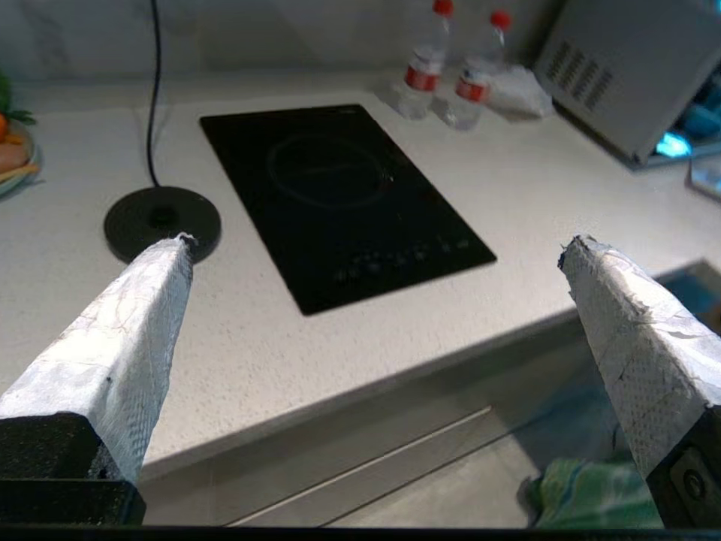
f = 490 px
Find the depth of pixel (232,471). 600mm
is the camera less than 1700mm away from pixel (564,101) yes
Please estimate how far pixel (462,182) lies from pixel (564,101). 445mm
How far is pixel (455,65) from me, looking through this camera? 1123mm
